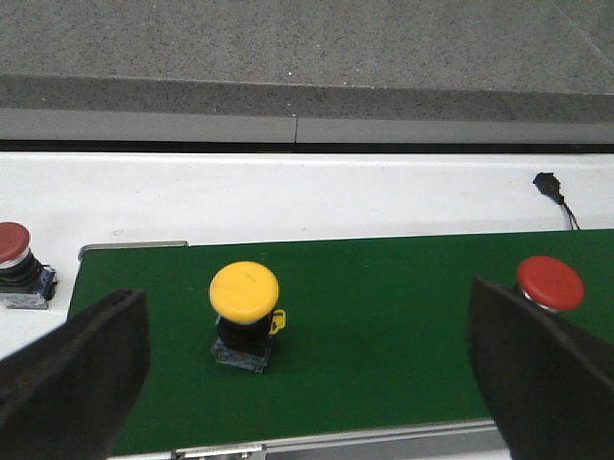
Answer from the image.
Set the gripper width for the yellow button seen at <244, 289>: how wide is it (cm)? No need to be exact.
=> 4
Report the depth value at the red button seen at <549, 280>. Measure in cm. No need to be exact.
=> 29
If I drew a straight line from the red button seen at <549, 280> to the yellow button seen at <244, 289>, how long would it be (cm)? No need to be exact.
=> 19
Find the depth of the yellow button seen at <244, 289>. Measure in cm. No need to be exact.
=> 26
